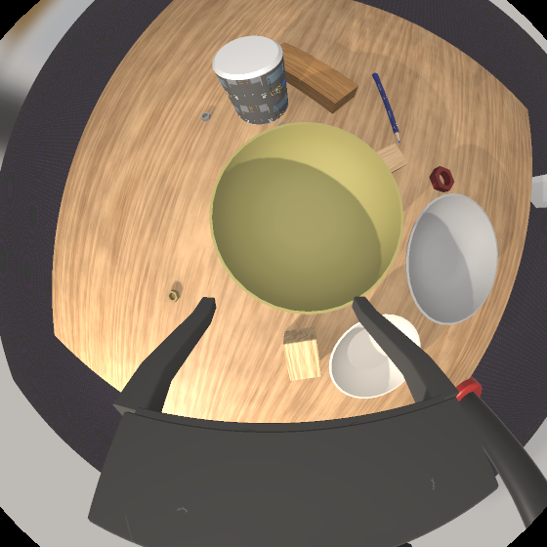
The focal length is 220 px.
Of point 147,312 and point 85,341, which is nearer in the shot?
point 147,312

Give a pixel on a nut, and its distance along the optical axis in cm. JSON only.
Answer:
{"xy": [171, 297], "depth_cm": 30.8}

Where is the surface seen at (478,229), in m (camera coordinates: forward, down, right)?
(0.219, -0.063, 0.290)

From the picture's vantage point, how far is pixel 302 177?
25.8 cm

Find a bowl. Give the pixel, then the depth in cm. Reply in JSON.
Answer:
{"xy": [306, 218], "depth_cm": 27.0}

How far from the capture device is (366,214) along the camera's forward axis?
0.241 m

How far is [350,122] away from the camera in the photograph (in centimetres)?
24.5

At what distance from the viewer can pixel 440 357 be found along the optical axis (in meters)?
0.281

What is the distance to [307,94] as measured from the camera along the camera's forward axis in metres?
0.241

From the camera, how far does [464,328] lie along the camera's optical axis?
26.9cm

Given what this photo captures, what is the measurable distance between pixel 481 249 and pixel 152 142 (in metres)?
0.527

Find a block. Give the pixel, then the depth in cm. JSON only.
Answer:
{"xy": [302, 354], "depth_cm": 25.9}

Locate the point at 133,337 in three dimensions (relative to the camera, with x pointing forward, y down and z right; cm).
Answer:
(33.5, 11.5, -25.1)

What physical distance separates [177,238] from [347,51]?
0.411 m

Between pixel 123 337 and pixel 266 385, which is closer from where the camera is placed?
pixel 266 385

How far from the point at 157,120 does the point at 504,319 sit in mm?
1892

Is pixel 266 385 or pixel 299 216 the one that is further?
pixel 266 385

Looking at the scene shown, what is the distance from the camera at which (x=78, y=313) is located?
34.9 cm

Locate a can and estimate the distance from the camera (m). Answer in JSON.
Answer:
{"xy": [253, 78], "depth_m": 0.156}

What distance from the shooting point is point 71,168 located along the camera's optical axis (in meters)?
0.302

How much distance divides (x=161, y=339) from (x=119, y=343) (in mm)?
113
